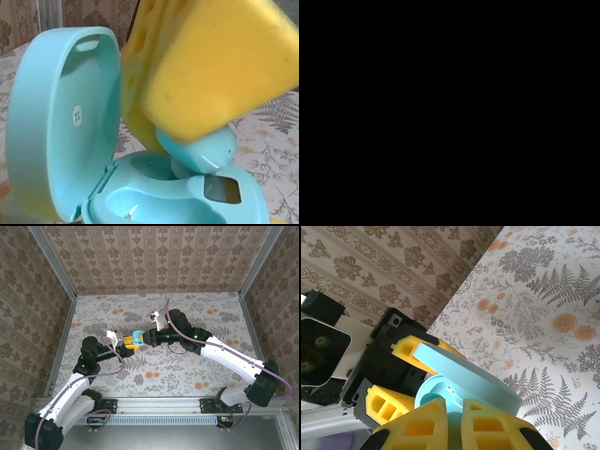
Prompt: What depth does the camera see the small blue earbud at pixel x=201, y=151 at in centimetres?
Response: 9.4

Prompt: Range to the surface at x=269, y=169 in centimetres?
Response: 52.9

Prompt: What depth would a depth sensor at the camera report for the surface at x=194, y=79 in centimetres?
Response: 8.6

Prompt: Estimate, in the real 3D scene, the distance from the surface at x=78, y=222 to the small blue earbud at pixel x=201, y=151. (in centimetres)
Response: 3.2

